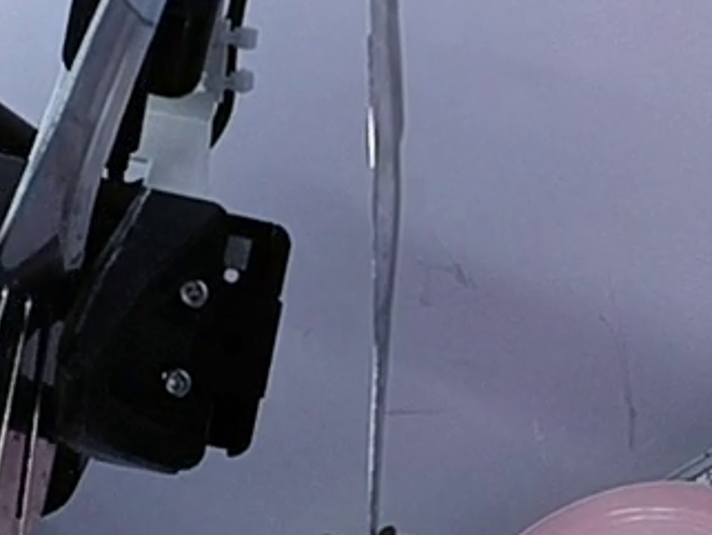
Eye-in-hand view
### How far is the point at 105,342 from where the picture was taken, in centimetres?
15.7 centimetres

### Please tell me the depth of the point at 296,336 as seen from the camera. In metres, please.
0.523 metres

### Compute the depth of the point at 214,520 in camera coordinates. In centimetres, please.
55.1 centimetres

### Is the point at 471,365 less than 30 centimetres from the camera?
nope

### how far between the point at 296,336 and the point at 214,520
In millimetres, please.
163 millimetres

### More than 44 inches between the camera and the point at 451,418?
nope

